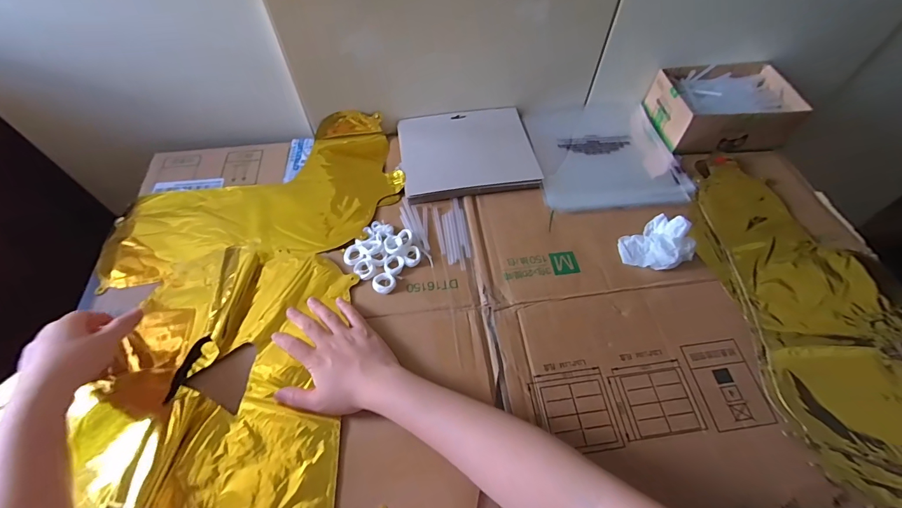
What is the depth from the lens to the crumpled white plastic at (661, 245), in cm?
50.1
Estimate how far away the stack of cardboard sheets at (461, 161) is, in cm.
58.1
